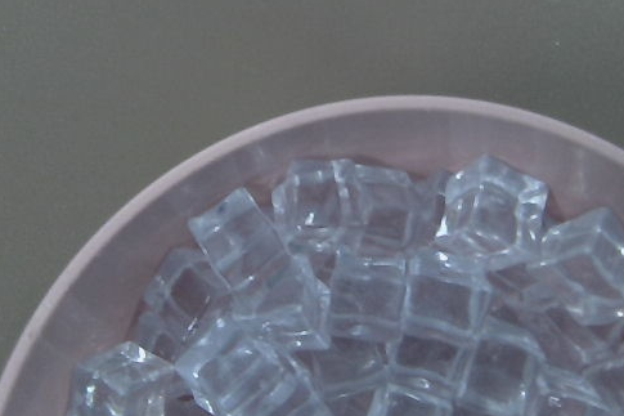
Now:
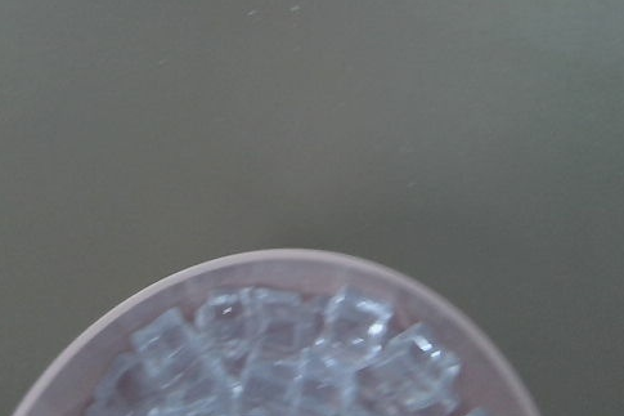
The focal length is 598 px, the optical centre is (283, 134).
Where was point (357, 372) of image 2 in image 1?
[493, 272]
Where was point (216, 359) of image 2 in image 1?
[301, 257]
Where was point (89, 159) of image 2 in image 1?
[132, 13]
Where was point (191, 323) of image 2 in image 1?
[267, 209]
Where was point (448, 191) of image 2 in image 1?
[603, 49]
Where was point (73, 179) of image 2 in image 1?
[114, 39]
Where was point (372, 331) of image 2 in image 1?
[522, 219]
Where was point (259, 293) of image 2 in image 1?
[357, 169]
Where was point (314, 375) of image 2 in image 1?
[434, 280]
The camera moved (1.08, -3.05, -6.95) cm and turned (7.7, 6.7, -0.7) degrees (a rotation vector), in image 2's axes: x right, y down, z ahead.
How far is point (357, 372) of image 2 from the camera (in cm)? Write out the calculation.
Same point in image 1: (493, 272)
Lens distortion: small
Corrected for the turn = (493, 272) rotated by (-7.7, -6.7, 0.7) degrees = (422, 356)
Disparity in x = 422 - 357 = 65 px
Pixels from centre = 422 - 283 = 139 px
Depth = (focal length * move right - pixels from centre * move ahead) / disparity = (598 * 1.08 - 139 * (-6.95)) / 65 = (645.84 - (-966.05)) / 65 = 1611.89 / 65 = 24.8 cm
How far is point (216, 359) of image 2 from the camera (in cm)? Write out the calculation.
Same point in image 1: (301, 257)
Lens distortion: small
Corrected for the turn = (301, 257) rotated by (-7.7, -6.7, 0.7) degrees = (228, 344)
Disparity in y = 344 - 359 = -15 px
Pixels from centre = 344 - 134 = 210 px
Depth = (focal length * move down - pixels from centre * move ahead) / disparity = (598 * (-3.05) - 210 * (-6.95)) / (-15) = (-1823.9 - (-1459.5)) / (-15) = -364.4 / (-15) = 24.3 cm
